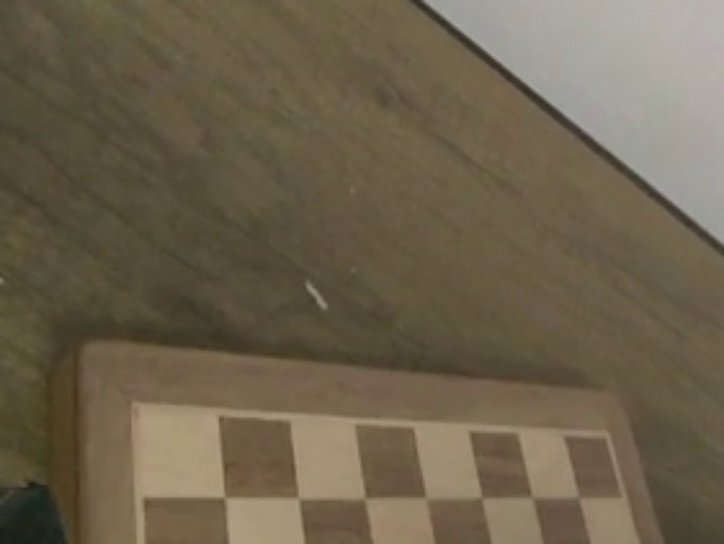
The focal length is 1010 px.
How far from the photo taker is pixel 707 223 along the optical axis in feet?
2.428

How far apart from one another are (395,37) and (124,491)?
336 millimetres

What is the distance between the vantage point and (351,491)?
1.316 ft

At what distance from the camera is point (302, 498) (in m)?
0.387

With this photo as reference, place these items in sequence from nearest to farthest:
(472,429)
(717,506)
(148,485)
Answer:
(148,485) → (472,429) → (717,506)

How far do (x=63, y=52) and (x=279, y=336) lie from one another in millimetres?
155

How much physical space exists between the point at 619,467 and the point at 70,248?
0.279 metres

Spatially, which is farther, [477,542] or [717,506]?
[717,506]

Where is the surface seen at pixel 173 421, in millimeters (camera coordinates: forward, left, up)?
(369, 65, -52)

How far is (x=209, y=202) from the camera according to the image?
0.455 m

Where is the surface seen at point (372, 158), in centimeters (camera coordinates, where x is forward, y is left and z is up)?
(53.1, -0.6, 6.0)

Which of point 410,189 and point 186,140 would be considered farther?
point 410,189

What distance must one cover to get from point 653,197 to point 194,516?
465 millimetres

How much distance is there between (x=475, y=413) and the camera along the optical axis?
45.9cm

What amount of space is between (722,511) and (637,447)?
0.100 meters

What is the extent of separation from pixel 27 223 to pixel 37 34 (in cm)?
9.4

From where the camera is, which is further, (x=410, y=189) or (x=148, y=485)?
(x=410, y=189)

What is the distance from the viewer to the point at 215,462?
1.221 ft

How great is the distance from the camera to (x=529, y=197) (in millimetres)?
598

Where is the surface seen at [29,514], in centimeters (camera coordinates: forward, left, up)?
(9.3, 2.9, -2.1)

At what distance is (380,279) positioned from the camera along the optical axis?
496mm

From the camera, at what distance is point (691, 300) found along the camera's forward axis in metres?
0.654

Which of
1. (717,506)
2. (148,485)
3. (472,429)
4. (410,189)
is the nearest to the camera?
(148,485)
